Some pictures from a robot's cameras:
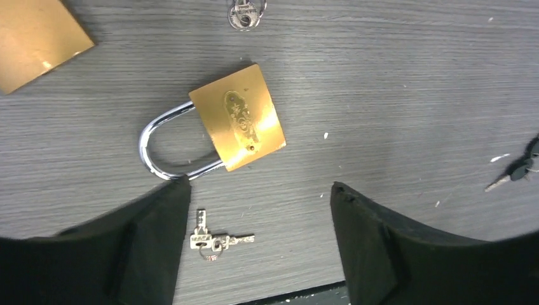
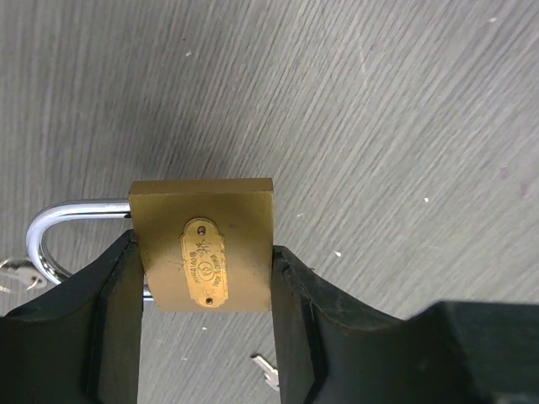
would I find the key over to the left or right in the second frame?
Left

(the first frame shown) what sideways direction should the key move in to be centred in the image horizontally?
Left

